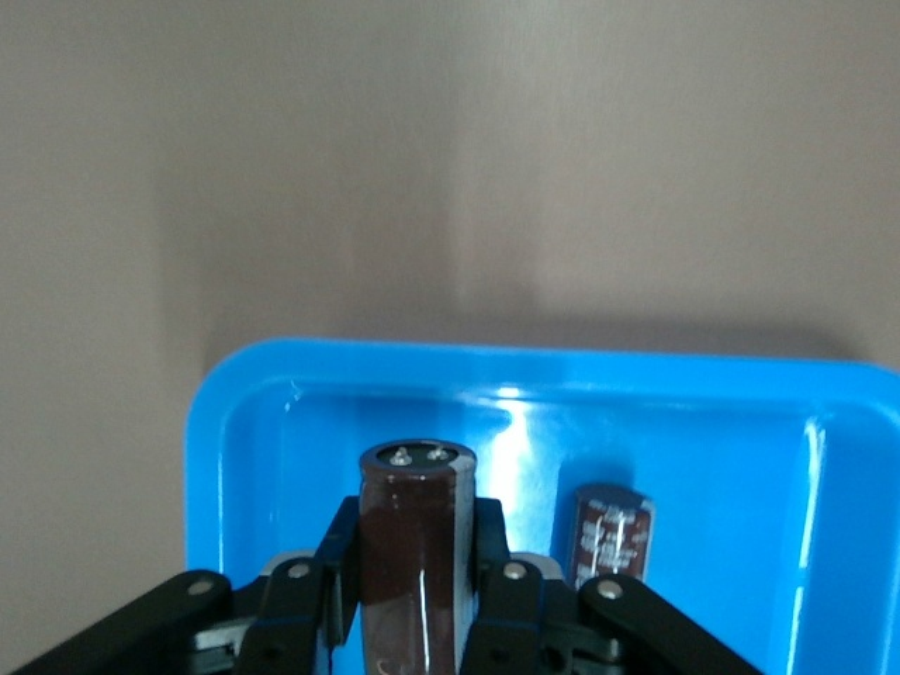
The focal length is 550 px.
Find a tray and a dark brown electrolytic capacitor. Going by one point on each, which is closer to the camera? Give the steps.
Tray: at (764, 460), depth ≈ 21.5 cm
Dark brown electrolytic capacitor: at (416, 495), depth ≈ 12.8 cm
Comparison: 12.8 < 21.5
Closer to the camera: dark brown electrolytic capacitor
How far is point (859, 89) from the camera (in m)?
0.202
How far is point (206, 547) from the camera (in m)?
0.185
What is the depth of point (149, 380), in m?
0.207
